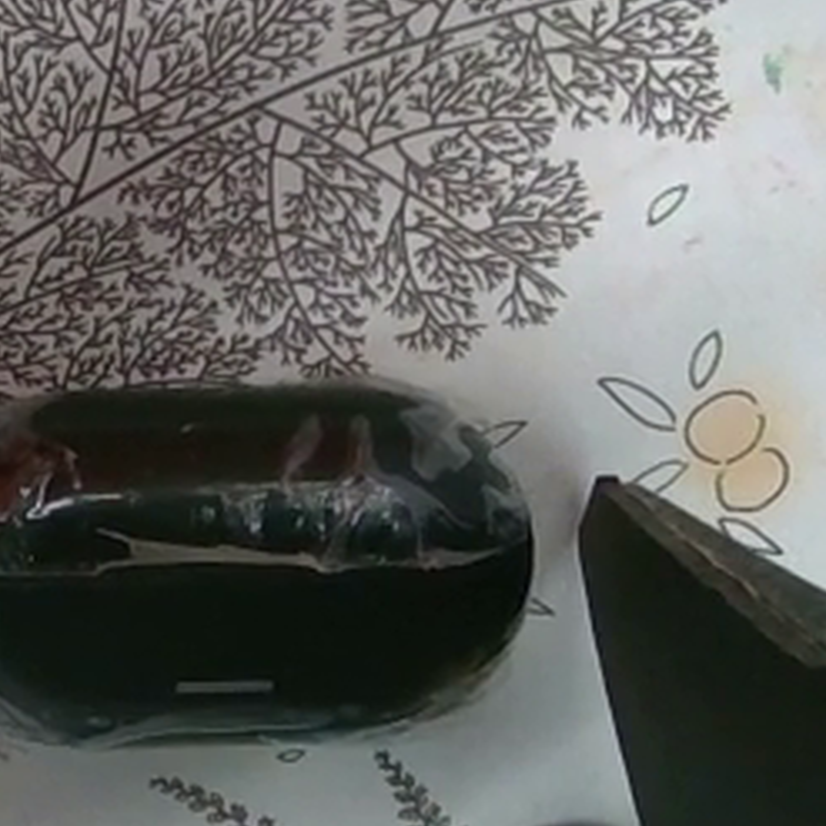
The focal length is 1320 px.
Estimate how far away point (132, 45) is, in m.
0.14
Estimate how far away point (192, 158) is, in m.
0.14
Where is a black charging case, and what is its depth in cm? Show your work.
Location: (138, 563)
Edge pixels: (213, 390), (225, 737)
Apparent size = sqrt((225 - 213)^2 + (737 - 390)^2) = 347 px
True size ≈ 3.6 cm
Depth = focal length * true size / apparent size = 1320 * 3.6 / 347 = 13.7 cm
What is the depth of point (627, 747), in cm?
13.4
